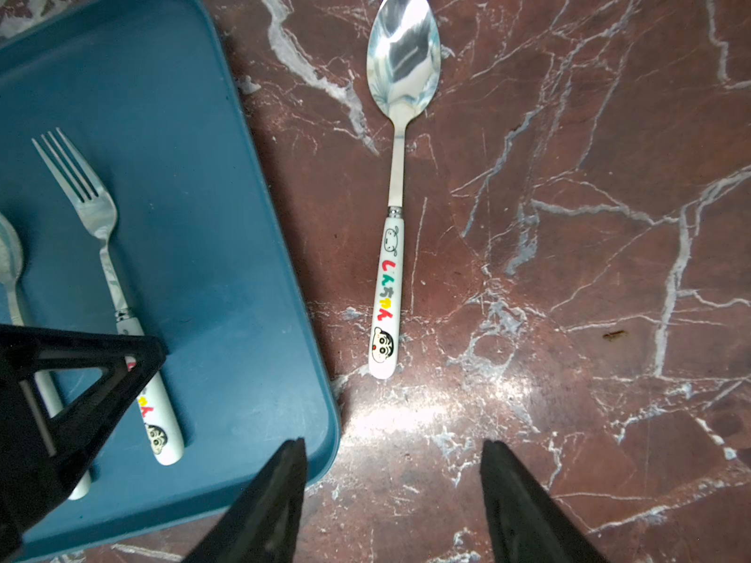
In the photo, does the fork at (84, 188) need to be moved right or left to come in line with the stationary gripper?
right
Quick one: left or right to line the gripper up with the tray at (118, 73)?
left
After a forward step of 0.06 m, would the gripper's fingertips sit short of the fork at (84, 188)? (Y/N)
Y
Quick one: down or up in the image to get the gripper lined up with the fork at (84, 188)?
up
